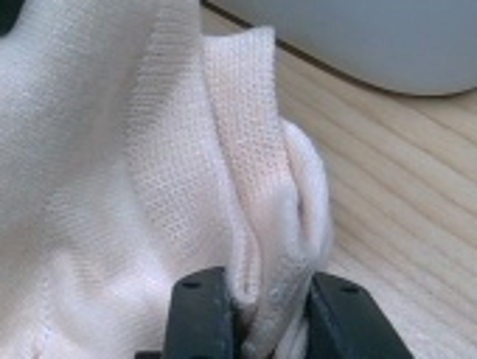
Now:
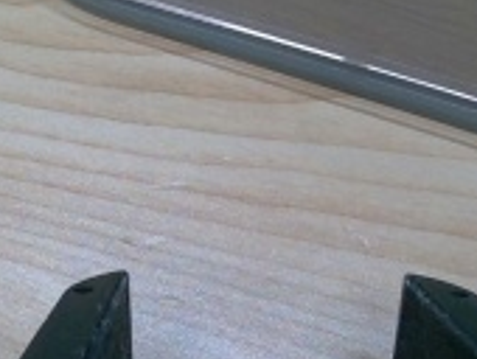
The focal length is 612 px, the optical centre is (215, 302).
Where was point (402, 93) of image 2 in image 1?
out of view
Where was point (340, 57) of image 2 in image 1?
out of view
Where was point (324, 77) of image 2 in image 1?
out of view
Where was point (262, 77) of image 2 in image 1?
out of view
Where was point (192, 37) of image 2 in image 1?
out of view
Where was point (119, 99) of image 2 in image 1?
out of view
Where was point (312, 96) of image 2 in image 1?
out of view
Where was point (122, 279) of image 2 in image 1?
on the gripper
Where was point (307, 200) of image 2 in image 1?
out of view
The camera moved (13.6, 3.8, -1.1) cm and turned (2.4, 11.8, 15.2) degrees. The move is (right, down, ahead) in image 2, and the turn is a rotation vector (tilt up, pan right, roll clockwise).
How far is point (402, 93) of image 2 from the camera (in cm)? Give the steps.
Same point in image 1: out of view, so can't triangulate
Depth ~ 14.4 cm
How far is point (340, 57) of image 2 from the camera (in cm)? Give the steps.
Same point in image 1: out of view, so can't triangulate
Depth ~ 15.1 cm
